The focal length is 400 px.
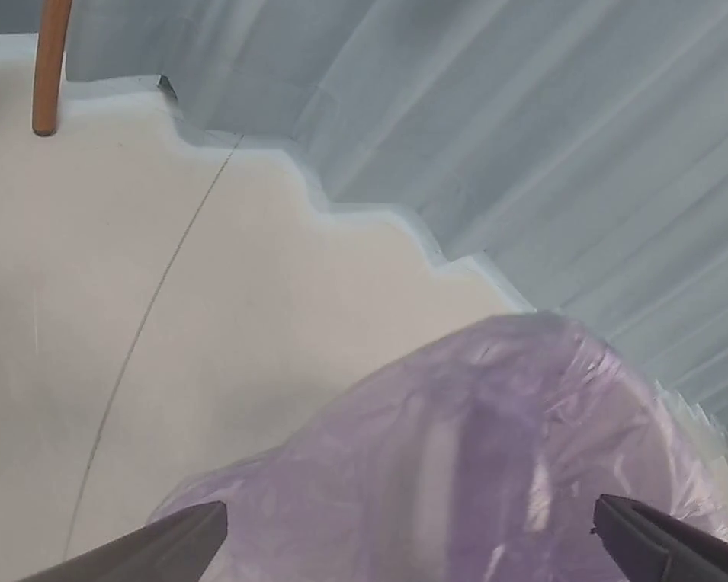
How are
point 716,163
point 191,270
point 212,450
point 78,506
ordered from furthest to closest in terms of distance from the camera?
point 716,163, point 191,270, point 212,450, point 78,506

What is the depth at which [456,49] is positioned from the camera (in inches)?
14.73

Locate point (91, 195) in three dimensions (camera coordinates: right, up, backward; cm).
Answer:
(-27.5, 9.8, -35.4)

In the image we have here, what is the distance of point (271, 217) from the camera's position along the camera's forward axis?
1.605ft

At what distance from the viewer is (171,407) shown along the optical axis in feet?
0.938

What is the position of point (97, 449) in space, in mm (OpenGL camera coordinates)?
(-188, -107, -236)

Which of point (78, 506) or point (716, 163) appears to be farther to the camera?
point (716, 163)

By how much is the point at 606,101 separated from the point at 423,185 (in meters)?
0.289

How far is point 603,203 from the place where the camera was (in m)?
0.566

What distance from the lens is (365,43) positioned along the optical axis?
1.483 ft

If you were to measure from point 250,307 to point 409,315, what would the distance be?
0.721 feet

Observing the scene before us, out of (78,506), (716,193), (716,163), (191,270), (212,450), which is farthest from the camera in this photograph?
(716,193)

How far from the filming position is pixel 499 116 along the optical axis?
0.512 metres

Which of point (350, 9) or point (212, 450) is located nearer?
point (212, 450)

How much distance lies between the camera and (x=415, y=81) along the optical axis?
404 mm

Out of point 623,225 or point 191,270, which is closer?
point 191,270

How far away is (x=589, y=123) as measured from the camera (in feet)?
1.427

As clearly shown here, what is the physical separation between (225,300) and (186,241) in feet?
0.257

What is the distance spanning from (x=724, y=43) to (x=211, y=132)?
726 millimetres

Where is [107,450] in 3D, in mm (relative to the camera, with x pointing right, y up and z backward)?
(-182, -109, -240)

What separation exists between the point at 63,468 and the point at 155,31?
1.585 ft

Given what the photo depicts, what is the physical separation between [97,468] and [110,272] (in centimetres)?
17.0

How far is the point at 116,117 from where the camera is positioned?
437 mm
